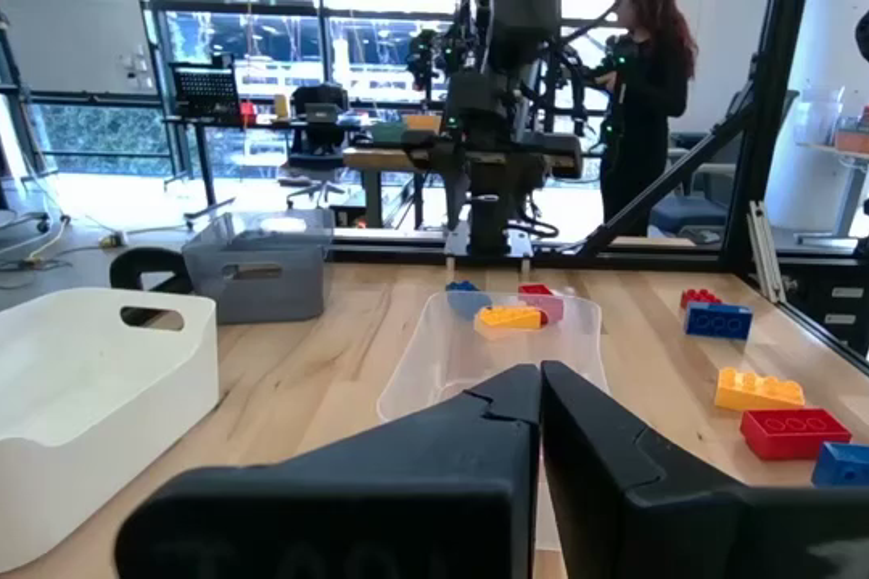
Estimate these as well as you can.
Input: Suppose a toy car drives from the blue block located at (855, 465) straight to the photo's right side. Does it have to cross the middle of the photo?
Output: no
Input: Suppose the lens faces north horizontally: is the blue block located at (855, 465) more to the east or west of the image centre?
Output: east
